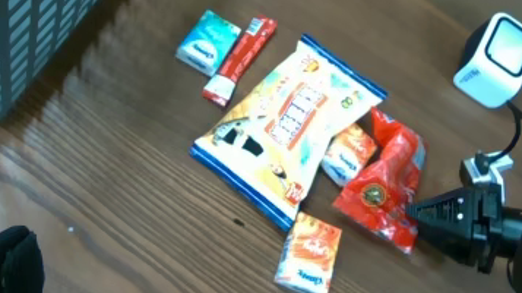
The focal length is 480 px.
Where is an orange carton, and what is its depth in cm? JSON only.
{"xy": [309, 257], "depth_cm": 49.3}
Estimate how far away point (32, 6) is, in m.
0.343
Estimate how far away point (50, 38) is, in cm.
44.1
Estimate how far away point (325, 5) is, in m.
0.726
